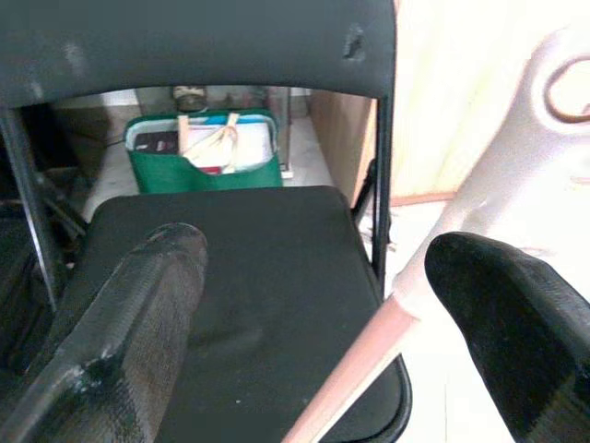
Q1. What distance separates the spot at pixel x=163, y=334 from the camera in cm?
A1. 7.1

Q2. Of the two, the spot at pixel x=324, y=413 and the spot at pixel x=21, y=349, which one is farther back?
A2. spot at pixel x=21, y=349

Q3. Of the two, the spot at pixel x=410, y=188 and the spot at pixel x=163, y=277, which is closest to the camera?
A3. spot at pixel x=163, y=277

